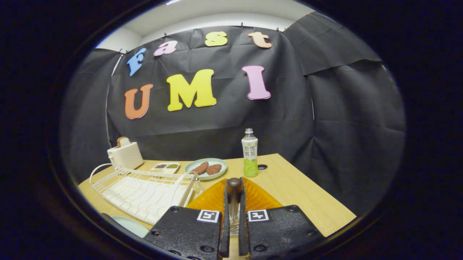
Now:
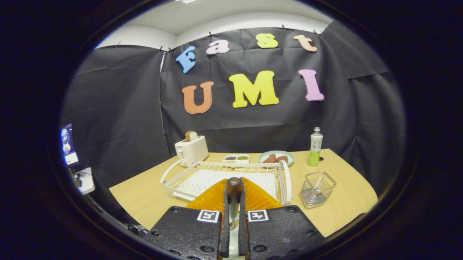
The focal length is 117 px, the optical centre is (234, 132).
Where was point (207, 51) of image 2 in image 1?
[155, 52]
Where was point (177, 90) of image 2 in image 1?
[121, 93]
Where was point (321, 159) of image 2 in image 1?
[263, 167]
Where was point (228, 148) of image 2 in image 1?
[163, 156]
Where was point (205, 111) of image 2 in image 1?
[143, 116]
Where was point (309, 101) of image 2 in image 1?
[251, 100]
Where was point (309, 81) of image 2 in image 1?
[254, 78]
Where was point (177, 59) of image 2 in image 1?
[128, 62]
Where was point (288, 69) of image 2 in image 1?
[231, 67]
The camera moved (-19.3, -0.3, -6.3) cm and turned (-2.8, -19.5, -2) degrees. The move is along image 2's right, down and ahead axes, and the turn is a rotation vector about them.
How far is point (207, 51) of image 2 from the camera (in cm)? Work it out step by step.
Same point in image 1: (155, 52)
Lens distortion: too large to triangulate
Depth ≈ 80.8 cm
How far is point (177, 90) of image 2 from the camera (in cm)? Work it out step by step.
Same point in image 1: (121, 93)
Lens distortion: too large to triangulate
Depth ≈ 93.8 cm
